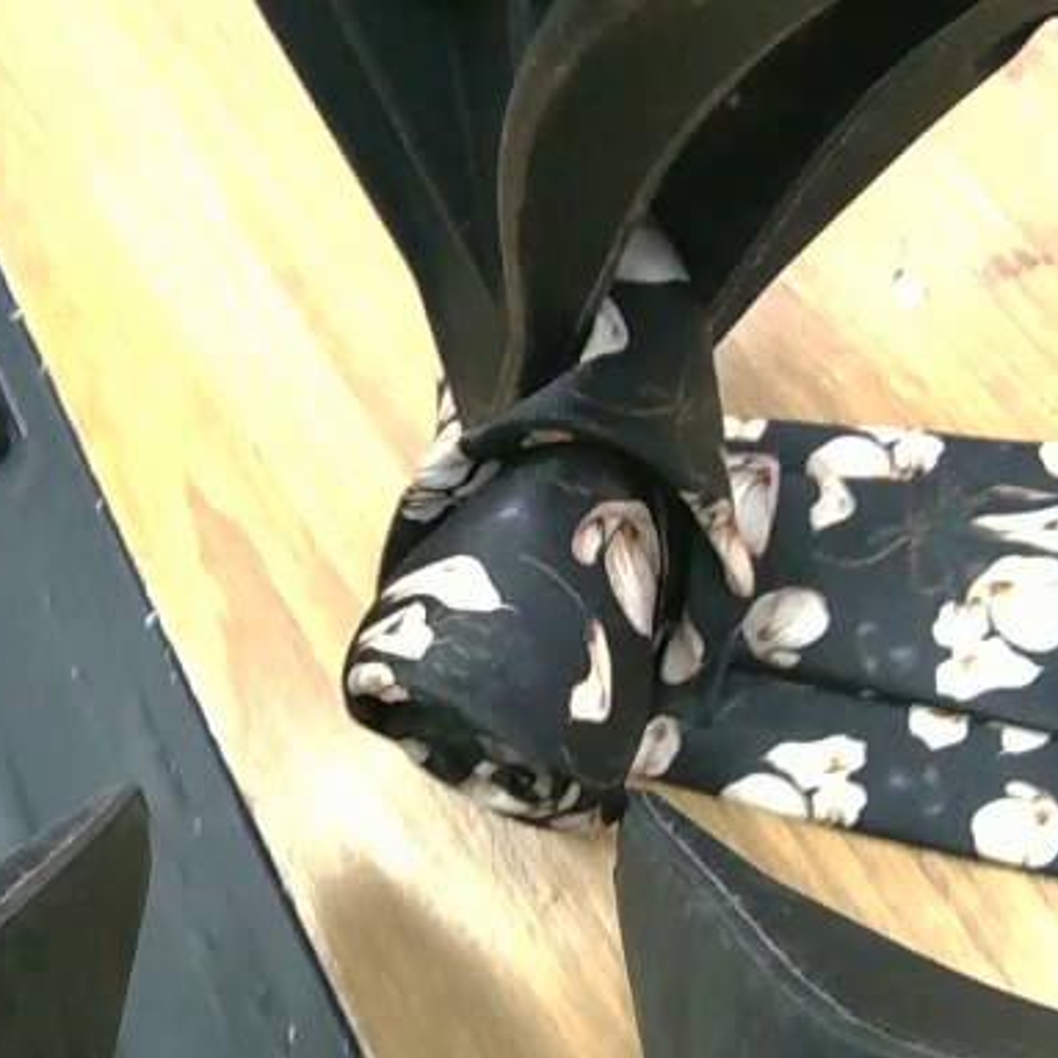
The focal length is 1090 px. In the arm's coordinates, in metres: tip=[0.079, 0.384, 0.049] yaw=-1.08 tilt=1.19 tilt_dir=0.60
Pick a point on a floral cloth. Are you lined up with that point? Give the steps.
Floral cloth: at (995, 650)
Going straight down, the gripper lands at: (437, 850)
Gap right in the picture ≈ 0.091 m
Gap up in the picture ≈ 0.026 m
Picture right, in the arm's axes = (cos(yaw), sin(yaw)) = (cos(-1.08), sin(-1.08)) = (0.471, -0.882)
Picture up, in the arm's axes = (-sin(yaw), cos(yaw)) = (0.882, 0.471)
Move = gap right × picture right + gap up × picture up = 0.091 × (0.471, -0.882) + 0.026 × (0.882, 0.471) = (0.066, -0.068) m
Goal = tip + move = (0.079, 0.384) + (0.066, -0.068) = (0.145, 0.316) m
Length of the move = √(0.066² + (-0.068)²) = 0.095 m
Lined up (within 0.02 m)? 0.095 ≥ 0.02, so no
